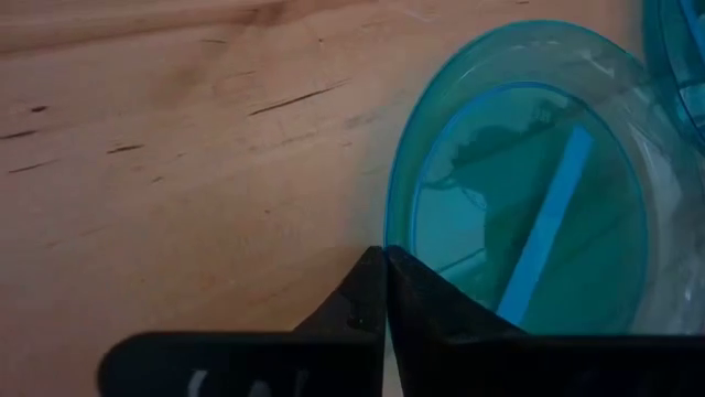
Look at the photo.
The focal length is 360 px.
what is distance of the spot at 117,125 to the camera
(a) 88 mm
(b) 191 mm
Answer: (a)
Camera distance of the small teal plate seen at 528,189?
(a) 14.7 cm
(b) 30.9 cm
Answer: (a)
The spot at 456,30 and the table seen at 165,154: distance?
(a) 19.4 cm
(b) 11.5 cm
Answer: (b)
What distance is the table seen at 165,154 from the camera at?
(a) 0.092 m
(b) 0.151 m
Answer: (a)
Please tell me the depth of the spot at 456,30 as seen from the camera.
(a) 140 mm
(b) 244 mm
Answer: (a)
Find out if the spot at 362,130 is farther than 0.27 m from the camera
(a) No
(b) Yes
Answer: (a)
